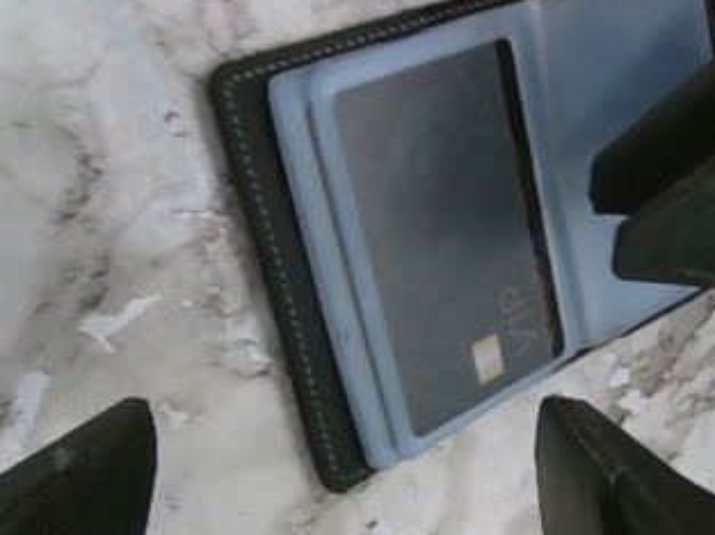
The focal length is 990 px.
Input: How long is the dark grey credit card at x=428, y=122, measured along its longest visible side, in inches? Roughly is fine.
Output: Looks like 3 inches.
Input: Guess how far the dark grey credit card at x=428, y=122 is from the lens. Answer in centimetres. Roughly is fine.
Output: I'd estimate 23 centimetres.
